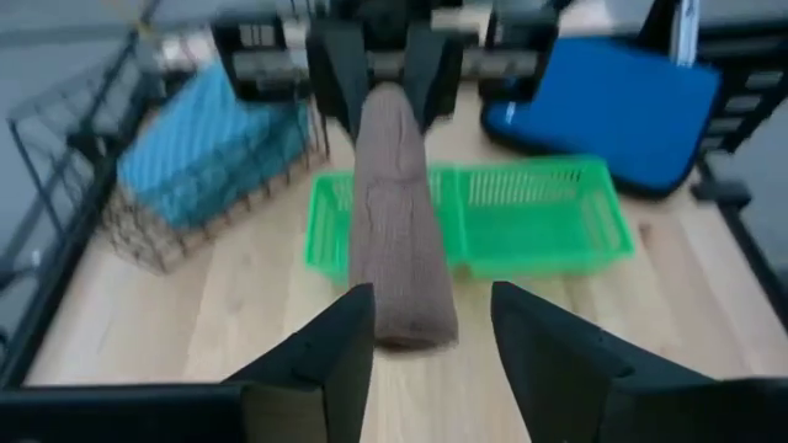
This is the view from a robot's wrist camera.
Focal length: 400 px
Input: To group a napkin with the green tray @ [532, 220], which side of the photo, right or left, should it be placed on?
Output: Right.
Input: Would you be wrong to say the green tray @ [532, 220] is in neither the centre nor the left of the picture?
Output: No.
